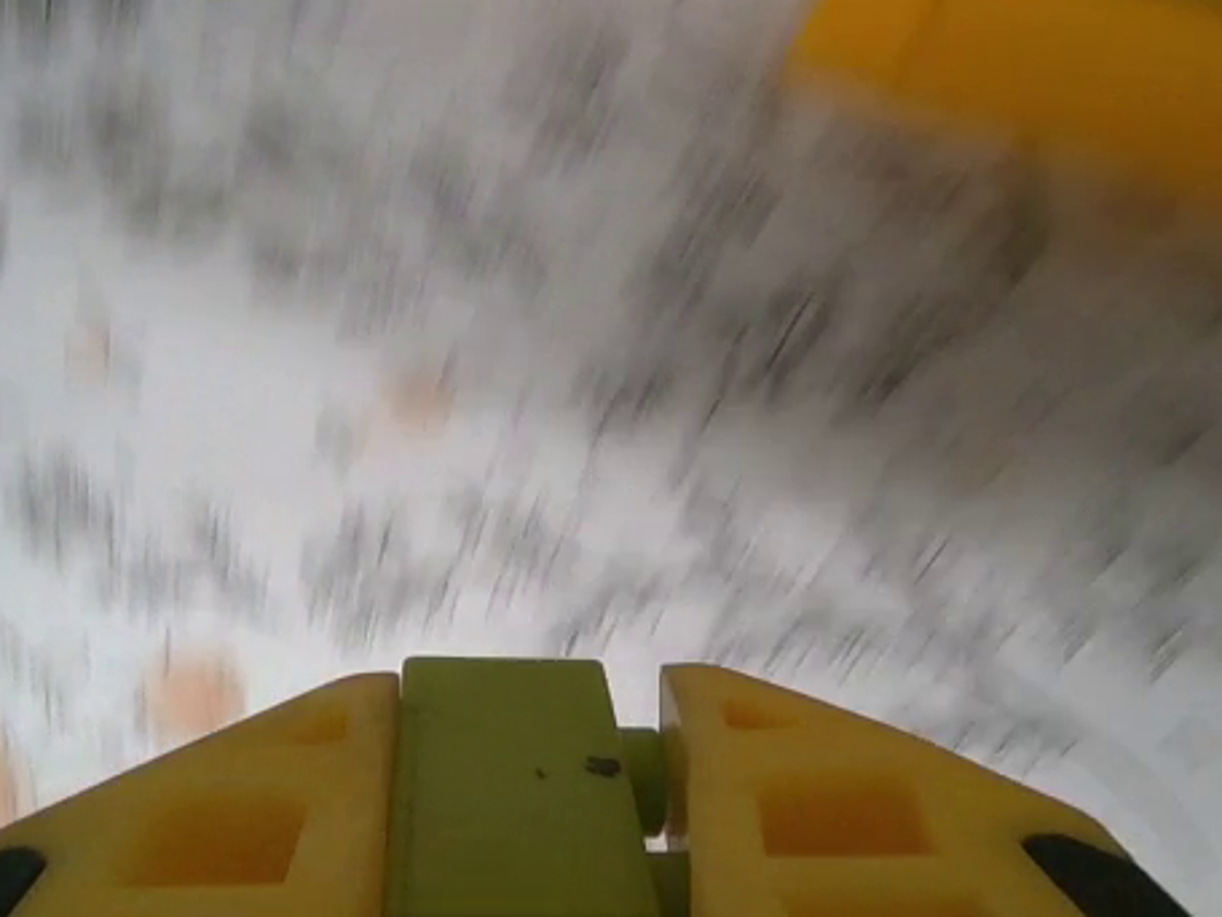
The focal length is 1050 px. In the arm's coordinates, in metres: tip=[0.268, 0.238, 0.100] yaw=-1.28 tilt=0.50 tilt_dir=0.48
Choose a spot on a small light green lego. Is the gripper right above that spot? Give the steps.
Small light green lego: pixel (521, 808)
Going straight down, the gripper lands at: (527, 722)
Error right in the image ≈ 0.002 m
Error up in the image ≈ 0.003 m
Image right, in the arm's axes = (cos(yaw), sin(yaw)) = (cos(-1.28), sin(-1.28)) = (0.287, -0.958)
Image up, in the arm's axes = (-sin(yaw), cos(yaw)) = (0.958, 0.287)
Move = error right * image right + error up * image up = 0.002 * (0.287, -0.958) + 0.003 * (0.958, 0.287) = (0.003, -0.001) m
New position = tip + move = (0.268, 0.238) + (0.003, -0.001) = (0.271, 0.237) m
Distance to move = sqrt(0.003^2 + (-0.001)^2) = 0.003 m
Lined up (within 0.02 m)? 0.003 < 0.02, so yes
